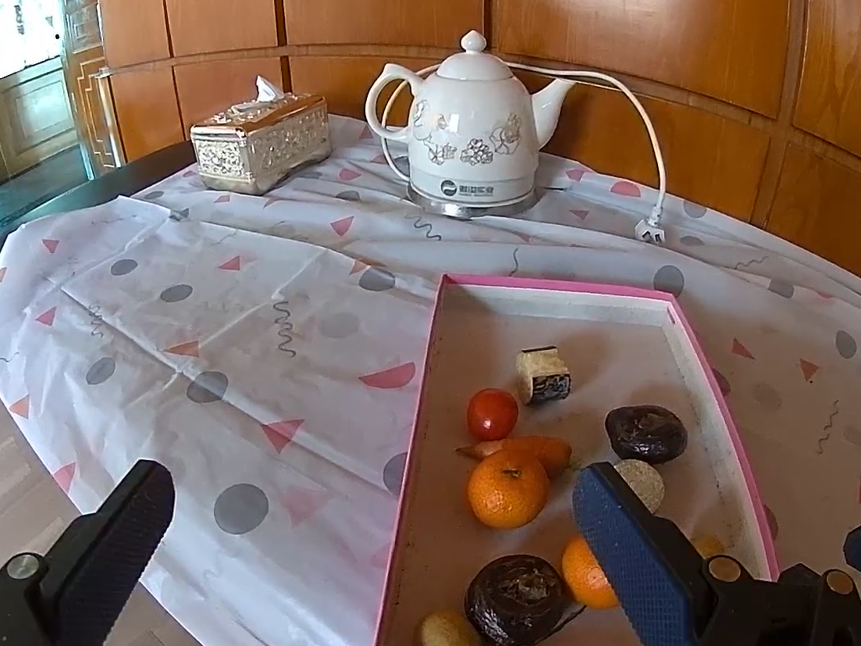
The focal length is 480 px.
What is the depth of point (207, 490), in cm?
24.9
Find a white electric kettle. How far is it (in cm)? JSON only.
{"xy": [474, 136], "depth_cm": 45.4}
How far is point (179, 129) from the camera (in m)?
1.041
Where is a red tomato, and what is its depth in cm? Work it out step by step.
Pixel: (491, 411)
Endpoints: (492, 388), (492, 440)
Size in pixels = 440 - 388 = 52 px
Actual size ≈ 2.9 cm
Distance = focal length × actual size / size in pixels = 480 × 2.9 / 52 = 26.8 cm
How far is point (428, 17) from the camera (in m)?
0.567
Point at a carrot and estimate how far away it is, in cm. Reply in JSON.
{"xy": [552, 453], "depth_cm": 23.1}
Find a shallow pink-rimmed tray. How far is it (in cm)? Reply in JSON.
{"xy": [630, 347], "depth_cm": 32.0}
